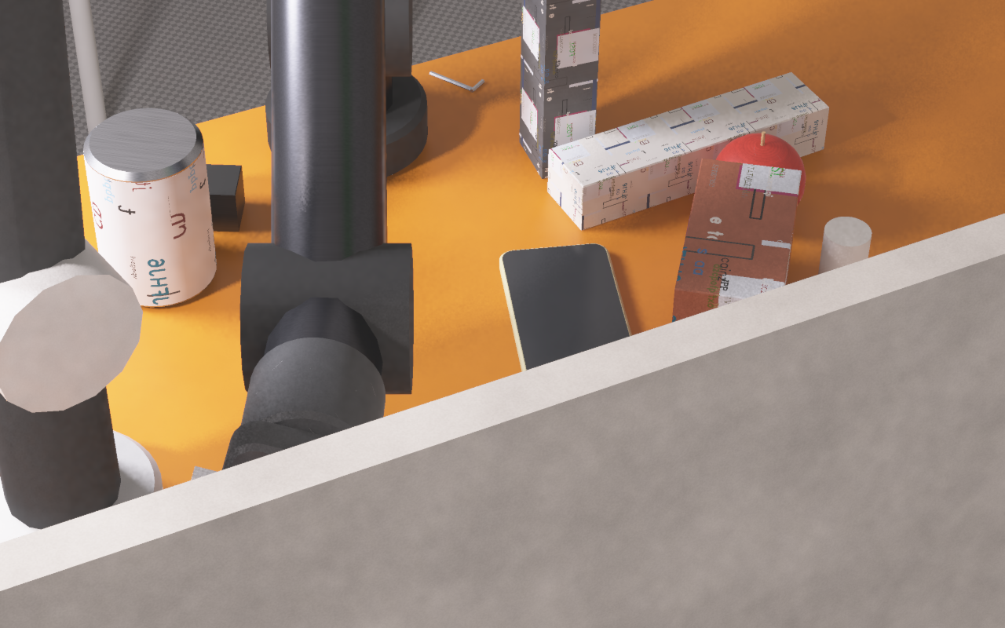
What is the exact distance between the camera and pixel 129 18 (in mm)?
3279

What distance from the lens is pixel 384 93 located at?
124.6 cm

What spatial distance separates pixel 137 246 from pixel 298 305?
0.669 feet

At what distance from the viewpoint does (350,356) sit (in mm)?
1139

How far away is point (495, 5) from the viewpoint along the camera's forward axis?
3.314m

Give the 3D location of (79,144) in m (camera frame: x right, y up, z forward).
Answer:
(-0.597, 0.239, 3.043)

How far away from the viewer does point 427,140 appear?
151.9 cm

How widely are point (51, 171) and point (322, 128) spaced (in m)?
0.208

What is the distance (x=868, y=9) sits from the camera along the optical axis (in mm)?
1647

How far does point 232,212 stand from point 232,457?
1.264 ft

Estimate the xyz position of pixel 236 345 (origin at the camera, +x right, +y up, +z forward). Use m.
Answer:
(-0.167, -0.020, 1.358)

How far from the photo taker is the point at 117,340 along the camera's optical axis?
3.650 feet

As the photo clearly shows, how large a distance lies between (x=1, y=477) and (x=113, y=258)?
0.691 ft

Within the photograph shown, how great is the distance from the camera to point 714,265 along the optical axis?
1.298m

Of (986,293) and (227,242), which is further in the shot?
(227,242)

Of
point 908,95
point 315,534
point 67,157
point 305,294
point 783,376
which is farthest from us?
point 908,95

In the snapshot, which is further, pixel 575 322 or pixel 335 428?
pixel 575 322
